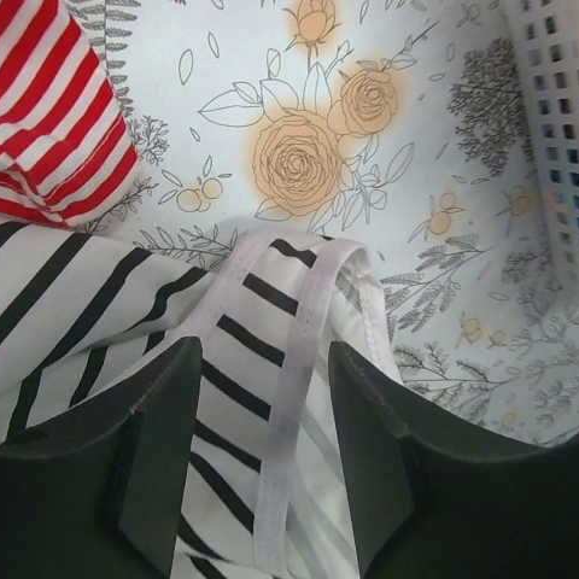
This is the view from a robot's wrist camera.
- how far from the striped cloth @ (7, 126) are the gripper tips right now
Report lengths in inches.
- The distance separating the striped cloth @ (7, 126) from the fingertips is 4.1 inches.
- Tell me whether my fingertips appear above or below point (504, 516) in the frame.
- The fingertips appear above point (504, 516) in the frame.
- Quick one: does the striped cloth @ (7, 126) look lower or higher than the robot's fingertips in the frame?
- The striped cloth @ (7, 126) is higher in the frame.
